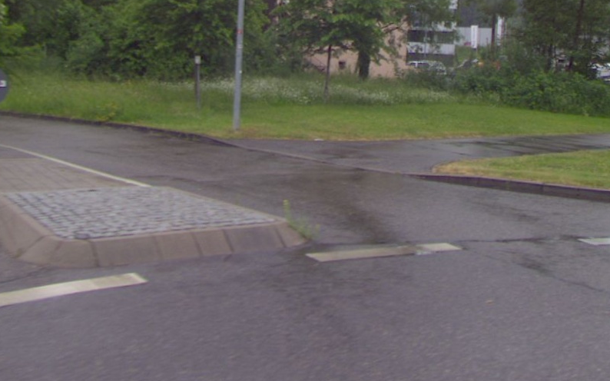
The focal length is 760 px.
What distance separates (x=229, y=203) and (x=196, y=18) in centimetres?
1376

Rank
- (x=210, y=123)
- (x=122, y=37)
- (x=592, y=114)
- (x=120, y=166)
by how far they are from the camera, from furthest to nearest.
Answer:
(x=592, y=114), (x=122, y=37), (x=210, y=123), (x=120, y=166)

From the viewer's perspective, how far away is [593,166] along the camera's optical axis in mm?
13098

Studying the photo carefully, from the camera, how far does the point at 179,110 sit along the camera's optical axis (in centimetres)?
1986

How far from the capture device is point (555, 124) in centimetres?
2356

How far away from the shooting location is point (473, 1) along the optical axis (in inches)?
1675

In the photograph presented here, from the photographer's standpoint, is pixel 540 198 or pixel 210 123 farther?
pixel 210 123

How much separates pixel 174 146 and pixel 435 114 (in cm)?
1055

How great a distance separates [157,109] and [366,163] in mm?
7464

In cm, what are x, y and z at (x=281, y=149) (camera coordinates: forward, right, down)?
(1499, -45, -78)

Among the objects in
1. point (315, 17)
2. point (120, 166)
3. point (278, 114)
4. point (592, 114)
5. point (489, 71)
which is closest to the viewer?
point (120, 166)

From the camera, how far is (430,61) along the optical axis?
3894cm

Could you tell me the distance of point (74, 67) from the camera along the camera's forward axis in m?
26.6

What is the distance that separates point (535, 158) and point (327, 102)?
11281 millimetres

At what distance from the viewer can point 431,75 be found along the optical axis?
3701 cm

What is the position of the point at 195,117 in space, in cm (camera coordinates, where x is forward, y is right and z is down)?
(1889, -273, -176)

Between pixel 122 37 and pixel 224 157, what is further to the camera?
pixel 122 37

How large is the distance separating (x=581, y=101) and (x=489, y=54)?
5.95 meters

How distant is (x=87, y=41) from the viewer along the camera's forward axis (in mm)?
28068

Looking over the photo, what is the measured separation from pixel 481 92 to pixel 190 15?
14.9 metres

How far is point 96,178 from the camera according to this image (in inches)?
380

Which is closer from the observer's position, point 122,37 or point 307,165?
point 307,165

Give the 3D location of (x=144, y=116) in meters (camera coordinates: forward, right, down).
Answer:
(18.25, -3.86, -1.72)
